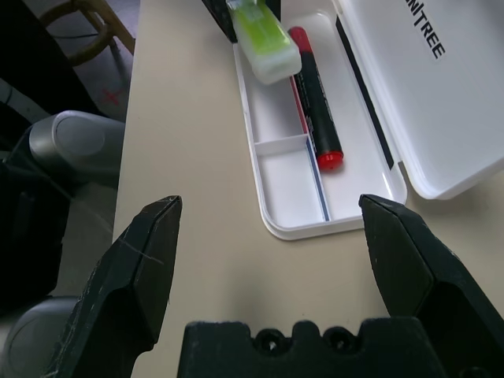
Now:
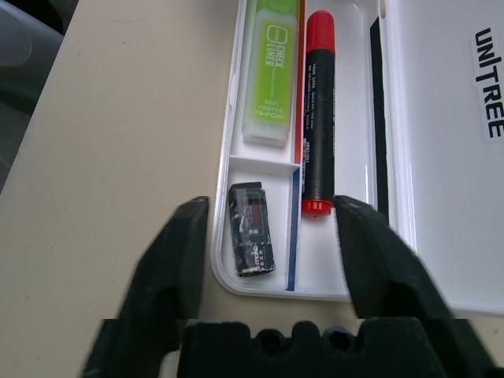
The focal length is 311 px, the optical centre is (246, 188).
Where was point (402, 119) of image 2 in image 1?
[379, 76]
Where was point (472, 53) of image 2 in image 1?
[406, 9]
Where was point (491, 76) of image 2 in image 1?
[422, 18]
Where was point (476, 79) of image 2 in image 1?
[414, 25]
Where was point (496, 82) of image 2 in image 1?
[426, 20]
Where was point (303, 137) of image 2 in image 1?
[304, 114]
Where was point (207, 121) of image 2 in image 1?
[234, 130]
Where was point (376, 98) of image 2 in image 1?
[356, 71]
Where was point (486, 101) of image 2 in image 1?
[425, 36]
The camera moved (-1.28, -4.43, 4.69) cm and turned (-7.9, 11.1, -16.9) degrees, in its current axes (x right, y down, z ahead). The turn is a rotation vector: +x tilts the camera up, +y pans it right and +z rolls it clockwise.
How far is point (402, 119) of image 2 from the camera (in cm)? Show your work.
In image 1: (379, 76)
Lens distortion: small
With the camera's turn undone = (379, 76) rotated by (7.9, -11.1, 16.9) degrees = (350, 70)
Disparity in x = 350 - 402 = -52 px
Pixels from centre = 350 - 246 = 104 px
Depth = (focal length × move right - pixels from centre × move ahead) / disparity = (311 × (-1.28) - 104 × 4.69) / (-52) = (-398.08 - 487.76) / (-52) = -885.84 / (-52) = 17.0 cm
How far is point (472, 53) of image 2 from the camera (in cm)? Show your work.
In image 1: (406, 9)
Lens distortion: small
With the camera's turn undone = (406, 9) rotated by (7.9, -11.1, 16.9) degrees = (395, 15)
Disparity in x = 395 - 472 = -77 px
Pixels from centre = 395 - 246 = 149 px
Depth = (focal length × move right - pixels from centre × move ahead) / disparity = (311 × (-1.28) - 149 × 4.69) / (-77) = (-398.08 - 698.81) / (-77) = -1096.89 / (-77) = 14.2 cm
